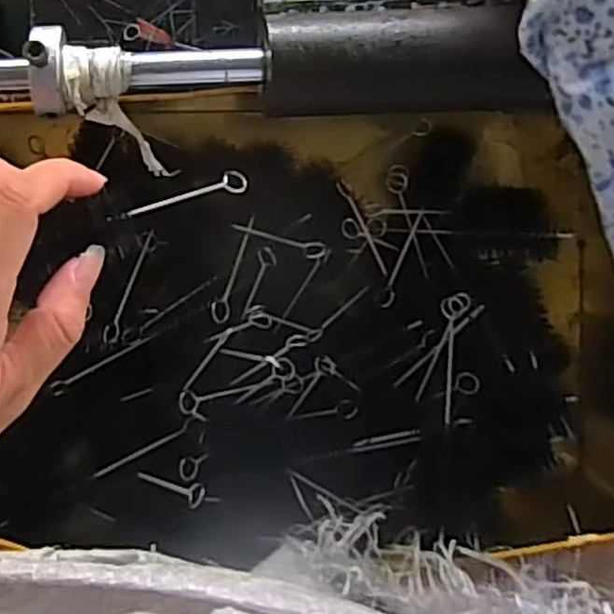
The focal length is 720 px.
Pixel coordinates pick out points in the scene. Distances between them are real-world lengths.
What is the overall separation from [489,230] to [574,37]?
0.137 meters

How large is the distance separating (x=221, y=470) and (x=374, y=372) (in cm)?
8.9

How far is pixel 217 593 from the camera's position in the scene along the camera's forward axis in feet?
1.058

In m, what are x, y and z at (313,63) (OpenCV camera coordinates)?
(0.003, -0.097, 0.282)

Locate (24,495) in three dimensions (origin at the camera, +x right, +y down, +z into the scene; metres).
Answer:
(-0.142, 0.092, 0.366)

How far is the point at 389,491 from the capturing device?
392mm

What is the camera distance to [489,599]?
0.376 meters

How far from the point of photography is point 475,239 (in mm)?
396

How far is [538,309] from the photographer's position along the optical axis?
0.402 metres

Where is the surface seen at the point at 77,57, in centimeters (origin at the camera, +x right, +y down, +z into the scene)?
(-9.2, -10.1, 27.1)

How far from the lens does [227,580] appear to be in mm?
328

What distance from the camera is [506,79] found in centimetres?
30.1

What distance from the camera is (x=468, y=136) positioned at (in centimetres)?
39.7

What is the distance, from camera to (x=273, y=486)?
0.377 metres
